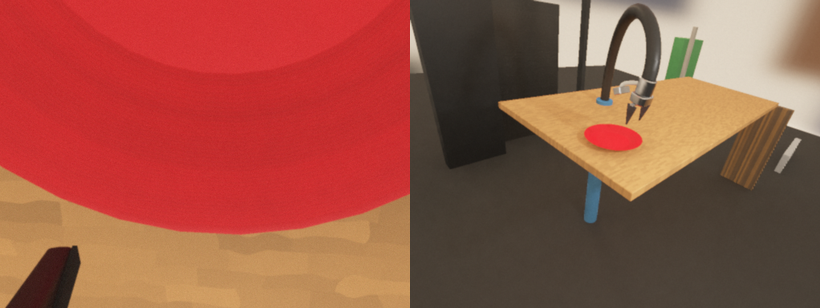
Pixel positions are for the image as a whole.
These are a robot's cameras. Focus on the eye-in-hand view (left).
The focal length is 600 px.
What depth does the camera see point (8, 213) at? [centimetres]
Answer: 21.6 cm
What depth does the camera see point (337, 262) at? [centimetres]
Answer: 21.6 cm
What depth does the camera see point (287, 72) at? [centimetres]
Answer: 18.2 cm
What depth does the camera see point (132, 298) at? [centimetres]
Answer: 22.9 cm
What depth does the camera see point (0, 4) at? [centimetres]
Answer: 17.5 cm
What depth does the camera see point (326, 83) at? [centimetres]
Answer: 18.0 cm
